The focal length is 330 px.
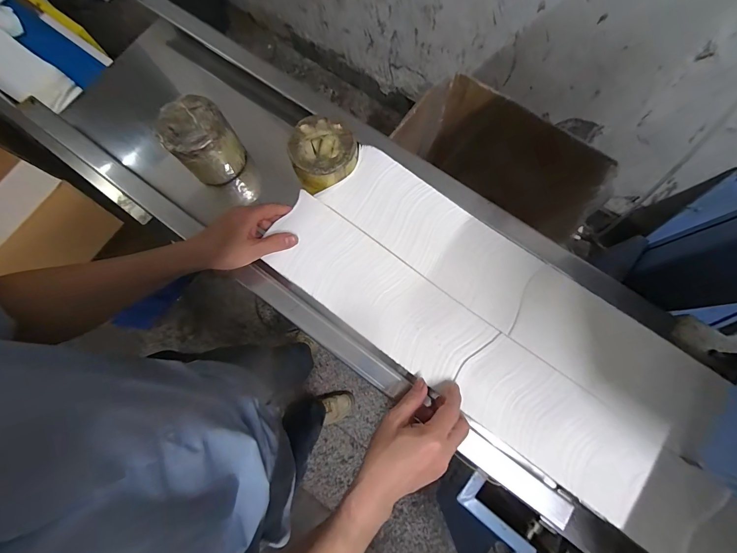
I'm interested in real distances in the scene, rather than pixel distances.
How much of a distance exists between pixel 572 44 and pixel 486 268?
2.820ft

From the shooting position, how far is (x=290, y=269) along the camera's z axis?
1.502 ft

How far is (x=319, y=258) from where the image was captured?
1.521 ft

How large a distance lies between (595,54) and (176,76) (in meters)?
1.059

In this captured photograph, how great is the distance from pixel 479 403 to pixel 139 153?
2.679ft

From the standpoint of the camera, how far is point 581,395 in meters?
0.411

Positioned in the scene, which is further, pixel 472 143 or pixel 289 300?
pixel 472 143

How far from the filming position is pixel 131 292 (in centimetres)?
41.1

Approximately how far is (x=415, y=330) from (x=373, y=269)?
10.0 centimetres

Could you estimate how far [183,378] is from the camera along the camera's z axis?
0.439m

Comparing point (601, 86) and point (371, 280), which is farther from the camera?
point (601, 86)

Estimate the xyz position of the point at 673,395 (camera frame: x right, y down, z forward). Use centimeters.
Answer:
(36.4, 14.2, 39.7)

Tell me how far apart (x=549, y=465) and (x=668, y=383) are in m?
0.173

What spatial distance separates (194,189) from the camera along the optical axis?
2.583 feet

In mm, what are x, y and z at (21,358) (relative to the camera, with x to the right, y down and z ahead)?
(-291, 69, 279)

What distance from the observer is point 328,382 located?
4.232ft

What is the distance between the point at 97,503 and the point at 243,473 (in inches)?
8.54

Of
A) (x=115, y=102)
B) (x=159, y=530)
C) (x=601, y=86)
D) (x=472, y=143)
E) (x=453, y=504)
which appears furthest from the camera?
(x=453, y=504)

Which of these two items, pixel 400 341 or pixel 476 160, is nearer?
pixel 400 341

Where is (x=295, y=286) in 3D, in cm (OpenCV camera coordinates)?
(-10.0, 1.4, 45.3)

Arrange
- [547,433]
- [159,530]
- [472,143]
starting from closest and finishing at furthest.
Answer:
[159,530] < [547,433] < [472,143]

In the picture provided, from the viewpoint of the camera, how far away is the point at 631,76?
34.70 inches

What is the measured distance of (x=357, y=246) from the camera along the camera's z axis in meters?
0.464
